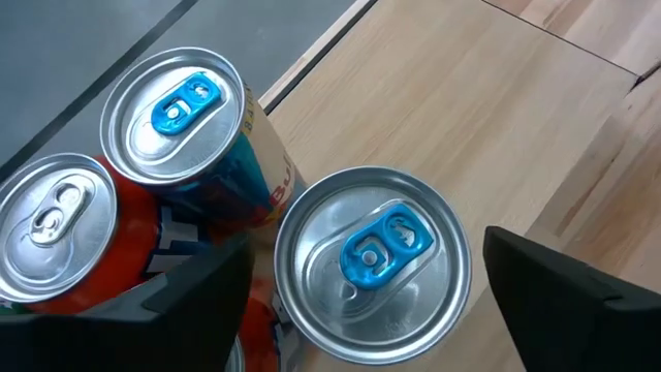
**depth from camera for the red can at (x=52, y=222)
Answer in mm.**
Close to 111 mm.

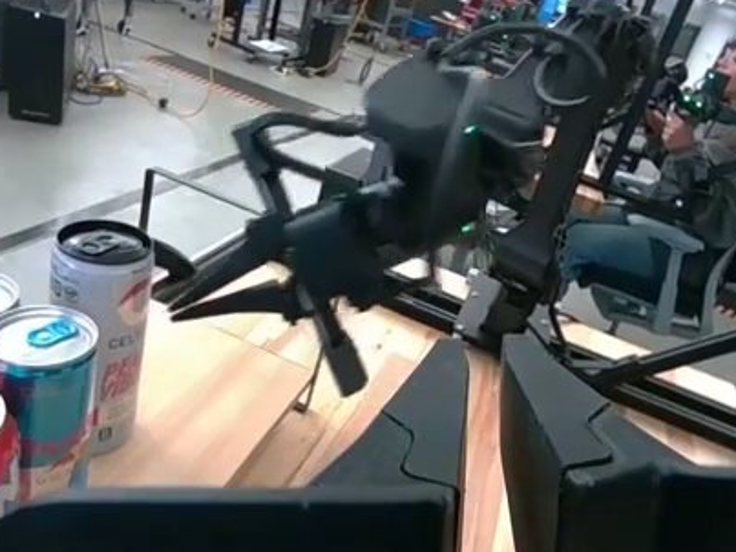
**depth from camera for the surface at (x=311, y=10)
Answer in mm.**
Close to 5349 mm.

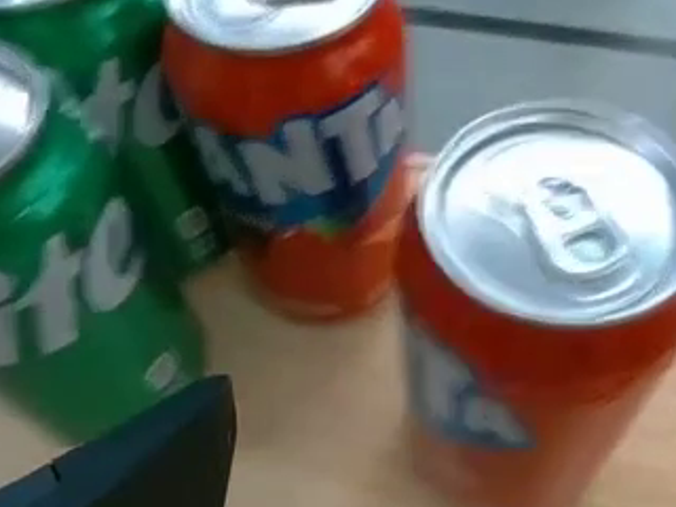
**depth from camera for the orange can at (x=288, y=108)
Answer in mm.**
Close to 172 mm.

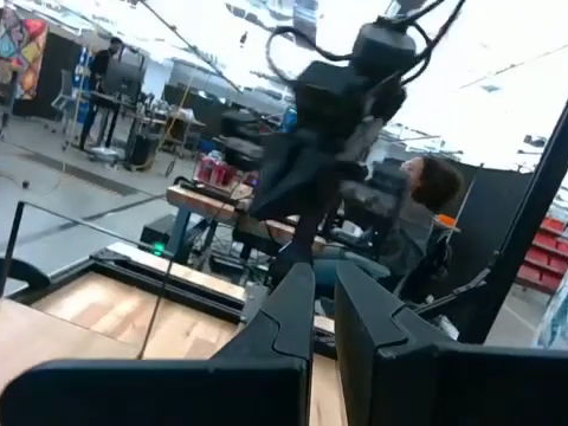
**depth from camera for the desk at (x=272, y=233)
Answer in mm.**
Close to 1804 mm.

